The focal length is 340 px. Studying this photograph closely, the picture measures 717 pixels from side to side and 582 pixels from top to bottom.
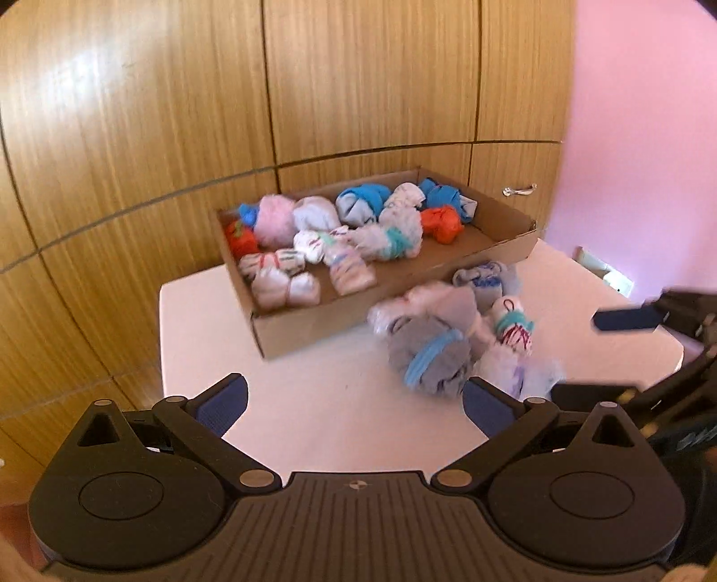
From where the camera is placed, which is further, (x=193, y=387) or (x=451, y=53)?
(x=451, y=53)

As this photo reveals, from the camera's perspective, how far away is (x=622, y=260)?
0.60m

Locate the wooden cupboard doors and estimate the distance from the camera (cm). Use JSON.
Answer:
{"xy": [135, 134], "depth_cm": 27.6}

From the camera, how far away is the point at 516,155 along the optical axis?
56.7 cm

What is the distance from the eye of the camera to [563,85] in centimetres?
50.6

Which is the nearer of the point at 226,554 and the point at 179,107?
the point at 226,554

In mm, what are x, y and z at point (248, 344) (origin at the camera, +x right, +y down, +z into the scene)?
(-92, 30, 274)

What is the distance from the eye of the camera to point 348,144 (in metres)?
0.41

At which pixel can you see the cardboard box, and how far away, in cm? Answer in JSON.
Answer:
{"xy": [309, 329], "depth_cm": 25.1}

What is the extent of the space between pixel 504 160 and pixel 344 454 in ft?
1.97

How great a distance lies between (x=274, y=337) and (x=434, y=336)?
0.11m

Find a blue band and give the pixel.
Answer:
[423, 358]

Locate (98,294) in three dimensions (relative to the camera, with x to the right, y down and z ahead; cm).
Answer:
(-34.8, -1.9, 35.2)

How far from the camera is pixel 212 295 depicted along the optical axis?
326 mm

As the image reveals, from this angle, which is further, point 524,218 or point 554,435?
point 524,218

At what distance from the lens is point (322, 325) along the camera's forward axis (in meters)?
0.25

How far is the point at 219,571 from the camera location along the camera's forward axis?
1.35 inches

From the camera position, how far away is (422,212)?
0.39m

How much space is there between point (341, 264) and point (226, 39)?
0.29 meters

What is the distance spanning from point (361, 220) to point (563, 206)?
61.8cm
